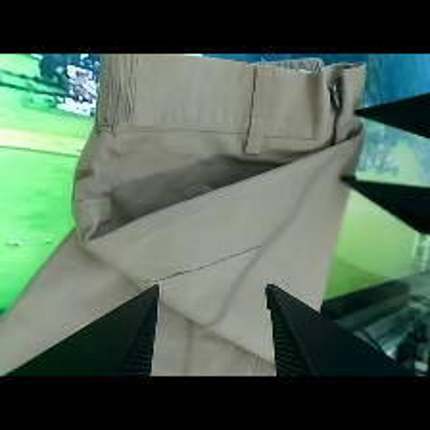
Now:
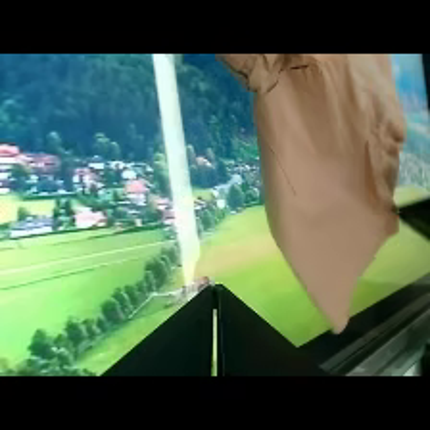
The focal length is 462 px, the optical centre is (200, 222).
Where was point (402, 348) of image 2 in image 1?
[390, 328]
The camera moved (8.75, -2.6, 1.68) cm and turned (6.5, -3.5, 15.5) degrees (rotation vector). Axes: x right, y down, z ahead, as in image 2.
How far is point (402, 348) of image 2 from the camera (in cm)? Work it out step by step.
In image 1: (390, 328)
Lens distortion: small
With the camera's turn undone = (390, 328) rotated by (-6.5, 3.5, -15.5) degrees = (460, 326)
Parallax in x = 460 − 402 = 58 px
Pixels from centre = 460 − 200 = 260 px
Depth = (focal length × move right − pixels from centre × move ahead) / parallax = (462 × 8.75 − 260 × 1.68) / 58 = (4042.5 − 436.8) / 58 = 3605.7 / 58 = 62.2 cm
